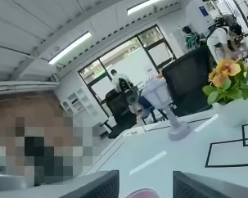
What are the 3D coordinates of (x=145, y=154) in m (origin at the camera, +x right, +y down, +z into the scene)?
(0.062, 0.171, 0.349)

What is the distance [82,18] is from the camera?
247.7 centimetres

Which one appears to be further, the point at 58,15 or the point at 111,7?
the point at 111,7

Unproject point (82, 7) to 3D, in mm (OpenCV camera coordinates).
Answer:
(-907, -1885, 2290)

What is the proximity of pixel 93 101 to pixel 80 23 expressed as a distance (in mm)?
2440

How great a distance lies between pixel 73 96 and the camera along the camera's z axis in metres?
4.264

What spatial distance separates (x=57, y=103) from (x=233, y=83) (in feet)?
15.627

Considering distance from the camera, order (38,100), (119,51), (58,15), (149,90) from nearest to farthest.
(149,90), (58,15), (38,100), (119,51)

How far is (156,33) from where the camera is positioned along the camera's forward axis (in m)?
4.078

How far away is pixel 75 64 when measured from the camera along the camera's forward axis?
4189mm

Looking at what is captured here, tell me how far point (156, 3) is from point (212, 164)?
4421 mm

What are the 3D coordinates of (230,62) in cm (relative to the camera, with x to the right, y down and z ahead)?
(19.6, -7.5, 18.0)

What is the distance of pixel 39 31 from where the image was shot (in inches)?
85.37

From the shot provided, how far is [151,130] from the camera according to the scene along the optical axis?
0.487 m

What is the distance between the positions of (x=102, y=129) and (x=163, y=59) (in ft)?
10.723

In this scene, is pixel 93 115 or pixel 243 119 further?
pixel 93 115

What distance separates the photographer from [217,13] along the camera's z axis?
349.3 centimetres

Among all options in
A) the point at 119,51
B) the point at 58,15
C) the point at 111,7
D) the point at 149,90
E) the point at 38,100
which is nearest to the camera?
the point at 149,90

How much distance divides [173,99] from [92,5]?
8.790 ft

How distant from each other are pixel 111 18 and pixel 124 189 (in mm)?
3658

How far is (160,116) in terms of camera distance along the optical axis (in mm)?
1514

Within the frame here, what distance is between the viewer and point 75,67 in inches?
166.32

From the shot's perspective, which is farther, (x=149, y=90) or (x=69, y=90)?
(x=69, y=90)
